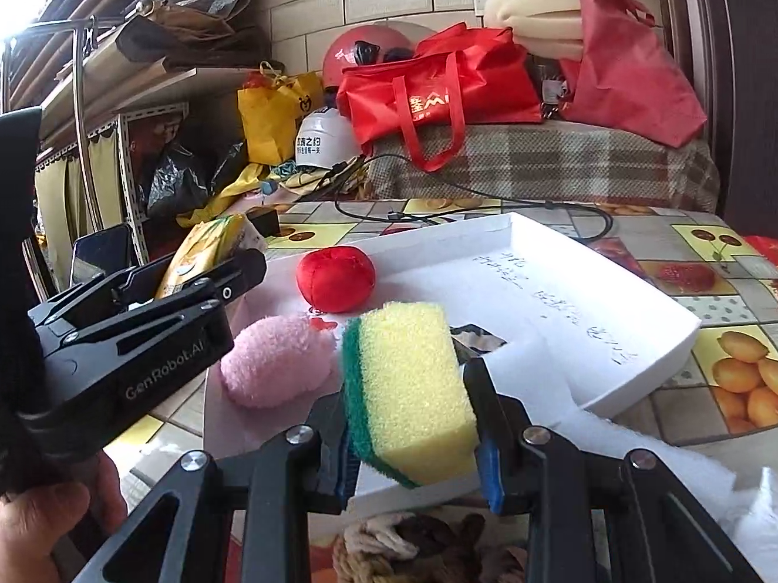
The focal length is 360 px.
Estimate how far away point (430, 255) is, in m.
0.37
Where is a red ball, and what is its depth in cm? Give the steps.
Location: (333, 276)
Opposite edges: (296, 279), (375, 279)
Apparent span = 375 − 296 = 79 px
Real span ≈ 6.6 cm
Distance = focal length × real span ÷ apparent span = 360 × 6.6 ÷ 79 = 30.1 cm
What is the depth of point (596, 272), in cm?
28.1
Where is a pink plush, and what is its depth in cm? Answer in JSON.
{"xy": [281, 356], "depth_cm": 19.6}
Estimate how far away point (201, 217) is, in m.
0.96
